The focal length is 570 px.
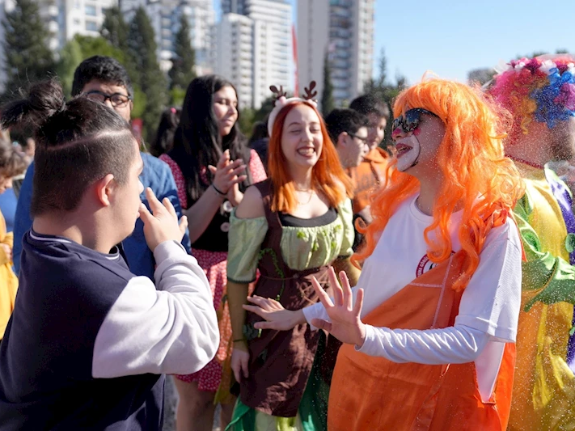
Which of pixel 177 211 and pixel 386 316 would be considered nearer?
pixel 386 316

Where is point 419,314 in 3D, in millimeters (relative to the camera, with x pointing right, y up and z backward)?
(404, -303, -1740)

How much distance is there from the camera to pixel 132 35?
57.0 metres

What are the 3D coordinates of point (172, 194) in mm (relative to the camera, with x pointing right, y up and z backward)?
(-493, 90, -2459)

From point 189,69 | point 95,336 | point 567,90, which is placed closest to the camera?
point 95,336

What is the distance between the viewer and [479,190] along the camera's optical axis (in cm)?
173

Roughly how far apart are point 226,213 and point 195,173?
0.28 metres

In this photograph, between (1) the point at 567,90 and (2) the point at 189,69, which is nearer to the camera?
(1) the point at 567,90

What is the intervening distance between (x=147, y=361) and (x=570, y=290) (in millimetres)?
1376

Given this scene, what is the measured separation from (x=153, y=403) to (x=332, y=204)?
61.7 inches

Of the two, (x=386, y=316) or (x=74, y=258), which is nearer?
(x=74, y=258)

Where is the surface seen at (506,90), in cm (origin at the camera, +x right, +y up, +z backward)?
(89, 50, -229)

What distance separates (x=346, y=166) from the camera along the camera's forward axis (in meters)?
4.15

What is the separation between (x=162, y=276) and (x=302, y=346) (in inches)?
50.5

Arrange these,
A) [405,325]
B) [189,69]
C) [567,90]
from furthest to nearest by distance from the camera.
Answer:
[189,69] > [567,90] > [405,325]

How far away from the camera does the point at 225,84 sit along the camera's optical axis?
11.0 ft

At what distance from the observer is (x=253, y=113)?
55.2 m

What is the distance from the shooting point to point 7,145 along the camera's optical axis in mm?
3562

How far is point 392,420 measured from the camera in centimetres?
175

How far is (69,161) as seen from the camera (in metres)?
1.43

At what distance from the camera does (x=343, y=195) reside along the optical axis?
2967mm

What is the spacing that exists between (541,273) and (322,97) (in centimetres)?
6258

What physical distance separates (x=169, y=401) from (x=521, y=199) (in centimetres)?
316
